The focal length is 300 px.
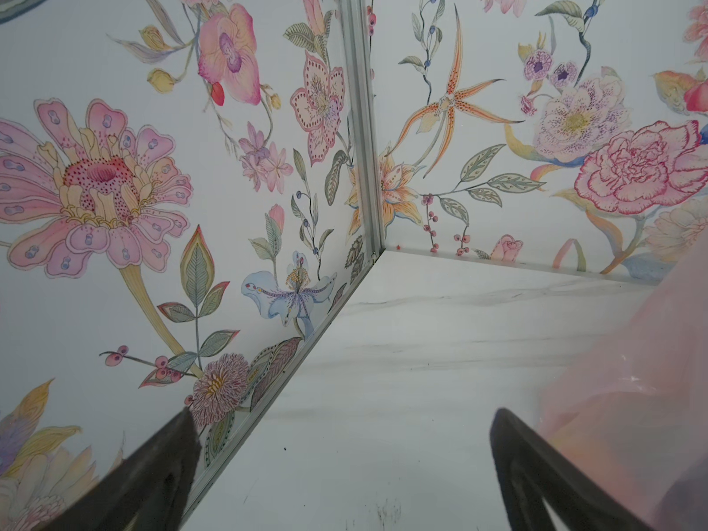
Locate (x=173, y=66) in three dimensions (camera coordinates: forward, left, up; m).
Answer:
(0.281, 0.177, 0.182)

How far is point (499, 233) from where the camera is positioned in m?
0.602

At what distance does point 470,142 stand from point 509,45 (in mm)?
141

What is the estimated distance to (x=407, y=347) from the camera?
0.442 meters

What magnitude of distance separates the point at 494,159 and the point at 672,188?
0.253 metres

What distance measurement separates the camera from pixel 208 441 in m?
0.382

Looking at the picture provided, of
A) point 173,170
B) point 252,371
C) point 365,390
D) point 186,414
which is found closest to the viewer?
point 186,414

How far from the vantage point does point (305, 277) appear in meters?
0.521

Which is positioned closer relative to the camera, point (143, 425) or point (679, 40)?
point (143, 425)

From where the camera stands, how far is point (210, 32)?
0.309 m

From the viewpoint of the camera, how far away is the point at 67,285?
23.5cm

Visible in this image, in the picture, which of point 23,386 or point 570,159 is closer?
point 23,386

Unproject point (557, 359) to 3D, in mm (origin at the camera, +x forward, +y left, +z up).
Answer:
(394, -261, -113)

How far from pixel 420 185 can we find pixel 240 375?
472 millimetres

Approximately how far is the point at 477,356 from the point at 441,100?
0.412 meters

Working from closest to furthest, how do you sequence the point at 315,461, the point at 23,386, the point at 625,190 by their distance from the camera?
the point at 23,386, the point at 315,461, the point at 625,190

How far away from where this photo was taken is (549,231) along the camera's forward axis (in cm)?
56.1

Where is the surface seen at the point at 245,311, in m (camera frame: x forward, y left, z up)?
(0.410, 0.151, -0.058)

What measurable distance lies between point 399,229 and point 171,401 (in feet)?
1.732

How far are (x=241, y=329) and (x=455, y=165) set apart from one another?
1.545ft

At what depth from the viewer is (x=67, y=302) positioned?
236mm

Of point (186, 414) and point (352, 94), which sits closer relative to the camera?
point (186, 414)

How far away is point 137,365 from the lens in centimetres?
29.3
